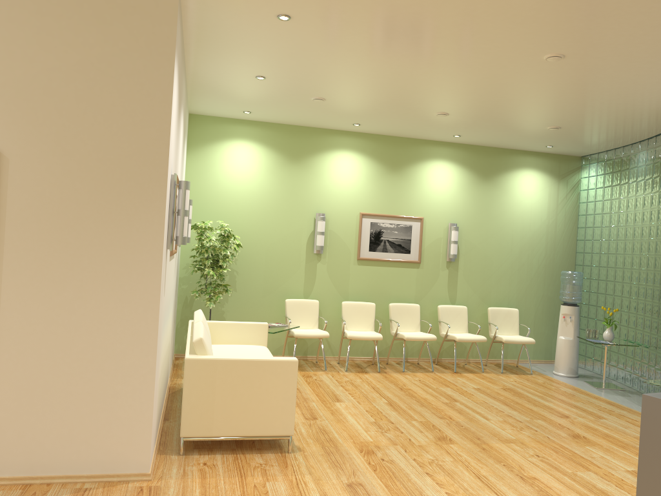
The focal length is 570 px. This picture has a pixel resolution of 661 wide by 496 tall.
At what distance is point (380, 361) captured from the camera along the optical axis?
848 centimetres

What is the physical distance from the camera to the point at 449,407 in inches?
242

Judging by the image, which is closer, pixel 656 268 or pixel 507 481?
pixel 507 481

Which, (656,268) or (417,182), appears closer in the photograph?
(656,268)

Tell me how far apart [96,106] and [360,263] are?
5.21 metres

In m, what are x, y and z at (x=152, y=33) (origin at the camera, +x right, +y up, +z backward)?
(-1.19, 1.43, -3.82)

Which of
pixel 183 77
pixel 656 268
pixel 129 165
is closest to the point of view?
pixel 129 165

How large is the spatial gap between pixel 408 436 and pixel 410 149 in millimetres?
4714

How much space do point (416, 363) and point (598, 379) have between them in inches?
101

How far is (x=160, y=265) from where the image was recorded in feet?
12.6

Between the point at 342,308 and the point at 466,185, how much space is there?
272cm

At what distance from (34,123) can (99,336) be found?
1430 millimetres

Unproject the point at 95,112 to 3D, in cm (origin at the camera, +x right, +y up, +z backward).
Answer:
(-154, 89, -375)

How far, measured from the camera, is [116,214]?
12.4 ft

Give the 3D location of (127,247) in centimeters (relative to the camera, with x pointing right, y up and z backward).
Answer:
(-135, 0, -381)

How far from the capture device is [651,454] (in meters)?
2.49

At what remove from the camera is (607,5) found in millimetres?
3786

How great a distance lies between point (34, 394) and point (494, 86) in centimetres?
483

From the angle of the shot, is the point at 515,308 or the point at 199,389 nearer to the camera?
the point at 199,389

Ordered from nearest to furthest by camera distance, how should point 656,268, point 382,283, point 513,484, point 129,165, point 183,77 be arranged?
point 129,165 < point 513,484 < point 183,77 < point 656,268 < point 382,283

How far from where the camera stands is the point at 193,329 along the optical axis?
4.94 meters

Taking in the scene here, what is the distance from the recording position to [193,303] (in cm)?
790

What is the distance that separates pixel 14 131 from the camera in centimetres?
364
